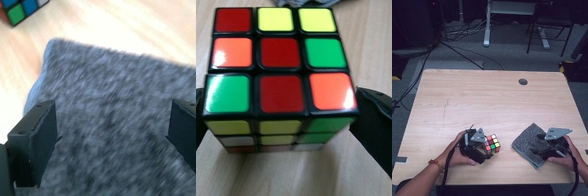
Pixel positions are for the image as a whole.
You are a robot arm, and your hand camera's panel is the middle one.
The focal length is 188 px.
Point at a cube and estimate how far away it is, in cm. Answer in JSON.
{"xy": [280, 82], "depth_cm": 6.7}
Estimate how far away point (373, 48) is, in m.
0.15
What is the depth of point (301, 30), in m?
0.08
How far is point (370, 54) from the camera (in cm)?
15.1
